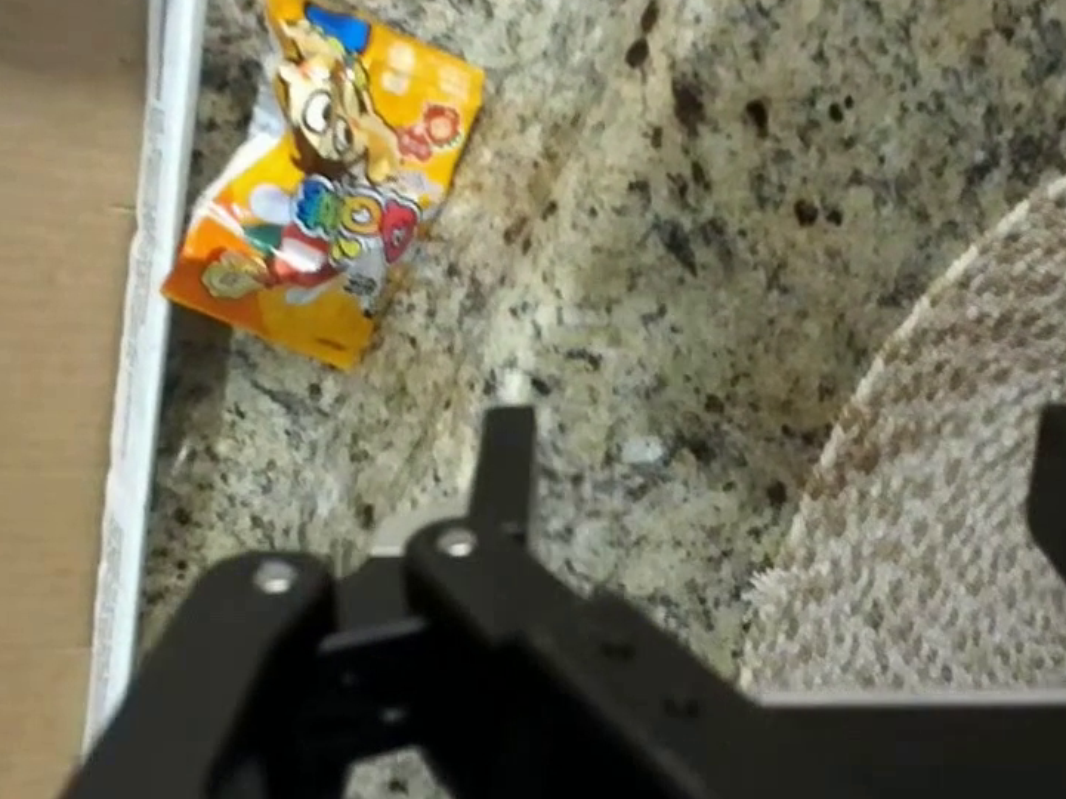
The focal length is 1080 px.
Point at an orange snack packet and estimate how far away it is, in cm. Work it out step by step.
Location: (330, 181)
Edges: (261, 336), (379, 24)
Size in the image = sqrt((379 - 261)**2 + (336 - 24)**2) = 334 px
Real size ~ 10.8 cm
Depth = focal length * real size / size in the image = 1080 * 10.8 / 334 = 34.9 cm
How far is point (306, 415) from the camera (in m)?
0.389
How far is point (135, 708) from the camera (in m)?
0.092
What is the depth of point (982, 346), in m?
0.375
